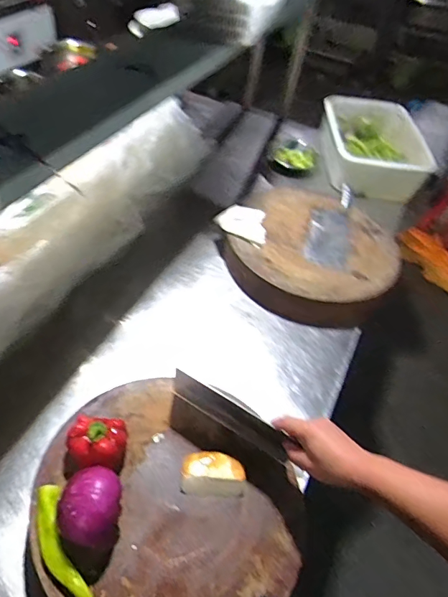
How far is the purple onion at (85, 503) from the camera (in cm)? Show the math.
Edges: (98, 465), (98, 550)
Real size ≈ 11.7 cm
Apparent size = 550 - 465 = 85 px
Focal length ≈ 420 px
Distance = focal length · real size / apparent size = 420 · 11.7 / 85 = 57.8 cm
